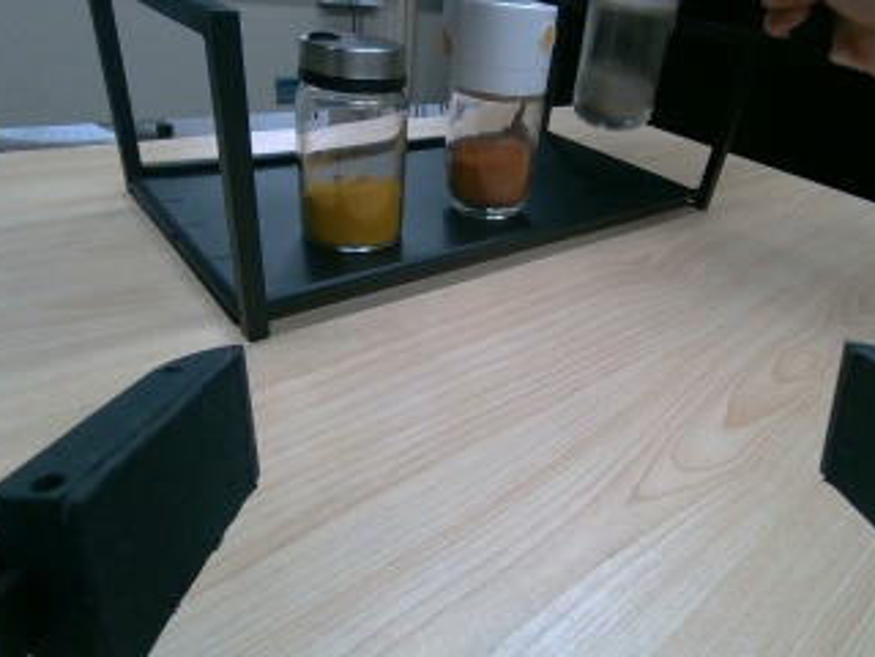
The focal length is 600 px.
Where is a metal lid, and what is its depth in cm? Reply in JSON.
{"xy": [340, 58], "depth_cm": 32.0}
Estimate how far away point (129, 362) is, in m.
0.278
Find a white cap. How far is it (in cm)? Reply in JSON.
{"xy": [507, 34], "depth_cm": 38.6}
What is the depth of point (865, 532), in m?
0.248
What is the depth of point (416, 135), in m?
0.654
